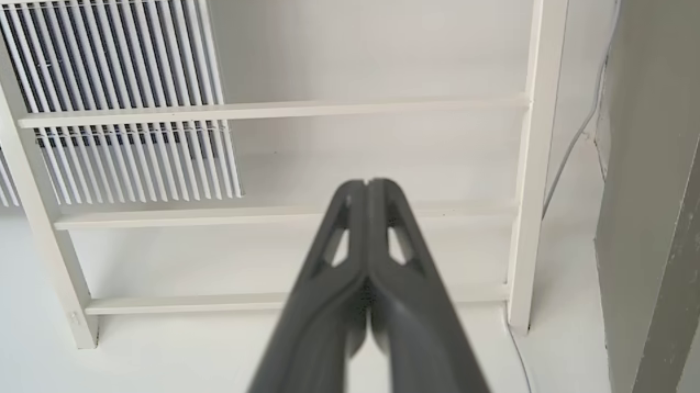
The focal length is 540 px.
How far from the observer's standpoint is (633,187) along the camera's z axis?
2.886 ft

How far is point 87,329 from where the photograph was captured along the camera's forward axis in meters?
1.047

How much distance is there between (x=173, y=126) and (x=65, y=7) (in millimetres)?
246

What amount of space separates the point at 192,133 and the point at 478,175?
585mm

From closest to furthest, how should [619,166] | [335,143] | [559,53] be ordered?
[559,53] < [619,166] < [335,143]

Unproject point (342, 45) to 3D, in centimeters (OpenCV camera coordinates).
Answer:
(-1.3, -29.3, 101.9)

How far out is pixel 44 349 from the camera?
1.071 meters

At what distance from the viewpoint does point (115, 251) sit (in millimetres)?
1099

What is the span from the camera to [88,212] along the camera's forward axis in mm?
961

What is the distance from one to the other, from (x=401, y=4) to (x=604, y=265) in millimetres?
623

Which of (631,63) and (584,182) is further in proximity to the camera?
(584,182)

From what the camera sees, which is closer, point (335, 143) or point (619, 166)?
point (619, 166)

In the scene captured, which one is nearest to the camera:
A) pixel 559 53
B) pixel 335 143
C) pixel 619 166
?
pixel 559 53

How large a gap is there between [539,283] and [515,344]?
12.4cm

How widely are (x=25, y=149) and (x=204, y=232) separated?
1.193 feet

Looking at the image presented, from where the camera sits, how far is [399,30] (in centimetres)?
100.1

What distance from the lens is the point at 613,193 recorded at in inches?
37.82

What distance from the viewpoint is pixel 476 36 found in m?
1.001

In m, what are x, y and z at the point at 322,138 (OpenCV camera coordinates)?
(-0.055, -0.121, 1.108)

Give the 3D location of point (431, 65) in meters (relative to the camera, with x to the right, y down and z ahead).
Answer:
(0.161, -0.258, 1.034)

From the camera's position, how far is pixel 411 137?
1.099 m

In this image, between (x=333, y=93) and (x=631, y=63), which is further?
(x=333, y=93)

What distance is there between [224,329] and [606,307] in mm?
728
